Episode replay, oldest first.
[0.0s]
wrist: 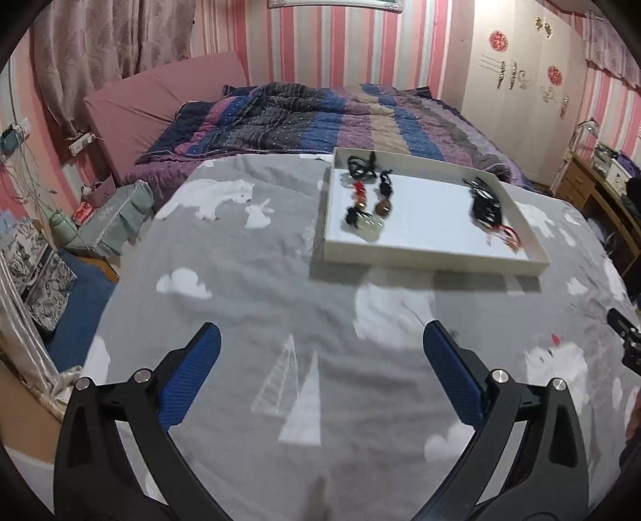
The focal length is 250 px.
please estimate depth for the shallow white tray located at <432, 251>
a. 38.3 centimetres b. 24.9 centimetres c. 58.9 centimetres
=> b.
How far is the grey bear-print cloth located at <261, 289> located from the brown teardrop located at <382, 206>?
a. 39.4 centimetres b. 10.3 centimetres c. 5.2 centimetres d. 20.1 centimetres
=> d.
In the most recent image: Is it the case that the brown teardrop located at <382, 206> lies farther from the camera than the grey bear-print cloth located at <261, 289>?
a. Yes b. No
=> a.
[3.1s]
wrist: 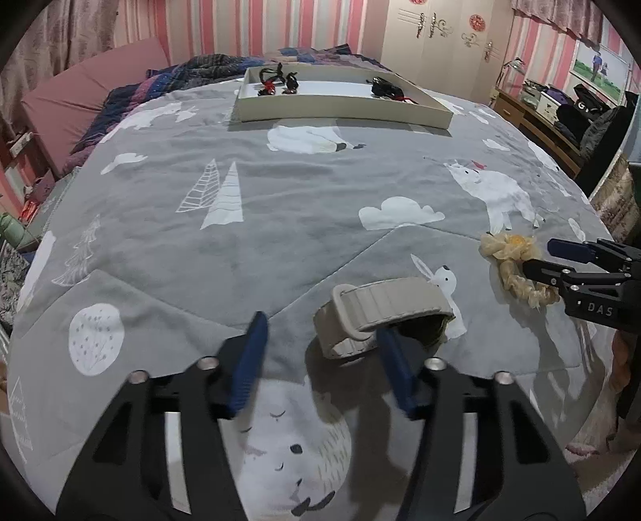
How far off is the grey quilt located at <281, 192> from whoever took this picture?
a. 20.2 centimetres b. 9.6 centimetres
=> a.
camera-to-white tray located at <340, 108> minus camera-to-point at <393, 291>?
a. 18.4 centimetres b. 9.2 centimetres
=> a.
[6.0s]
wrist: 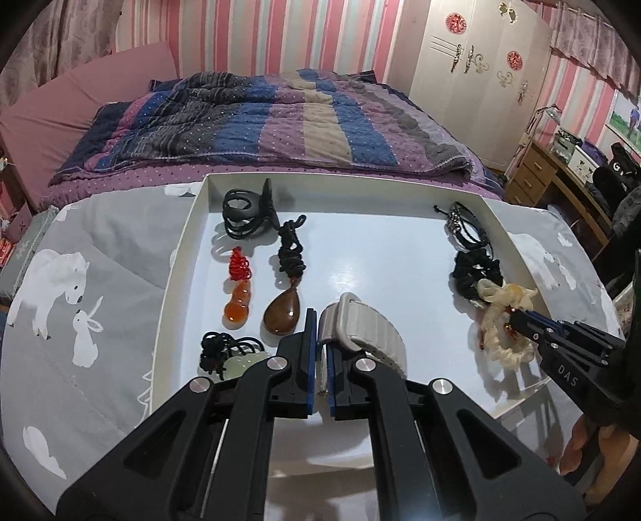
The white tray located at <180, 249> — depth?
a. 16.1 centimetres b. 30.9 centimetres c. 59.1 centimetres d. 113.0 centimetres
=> a.
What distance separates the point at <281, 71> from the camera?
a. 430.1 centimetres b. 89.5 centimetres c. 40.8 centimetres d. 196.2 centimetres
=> d.
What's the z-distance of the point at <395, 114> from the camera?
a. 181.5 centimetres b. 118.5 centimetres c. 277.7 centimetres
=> b.
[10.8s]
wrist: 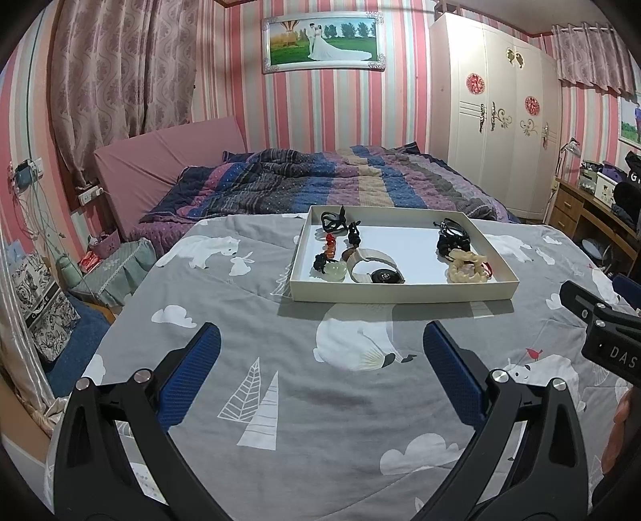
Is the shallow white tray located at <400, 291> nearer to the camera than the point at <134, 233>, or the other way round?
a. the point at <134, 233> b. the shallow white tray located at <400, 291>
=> b.
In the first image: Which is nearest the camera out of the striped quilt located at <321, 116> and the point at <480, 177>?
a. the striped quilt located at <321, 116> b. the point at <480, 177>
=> b.
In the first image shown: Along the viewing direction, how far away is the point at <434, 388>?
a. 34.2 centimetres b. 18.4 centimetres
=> b.
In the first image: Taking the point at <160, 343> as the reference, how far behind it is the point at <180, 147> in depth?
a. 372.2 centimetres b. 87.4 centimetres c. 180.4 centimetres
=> b.
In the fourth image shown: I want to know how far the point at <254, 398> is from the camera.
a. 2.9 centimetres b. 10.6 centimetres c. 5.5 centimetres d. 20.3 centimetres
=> d.
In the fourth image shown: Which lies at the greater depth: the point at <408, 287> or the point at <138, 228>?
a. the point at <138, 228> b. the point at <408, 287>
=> a.
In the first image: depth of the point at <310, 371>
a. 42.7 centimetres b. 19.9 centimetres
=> b.
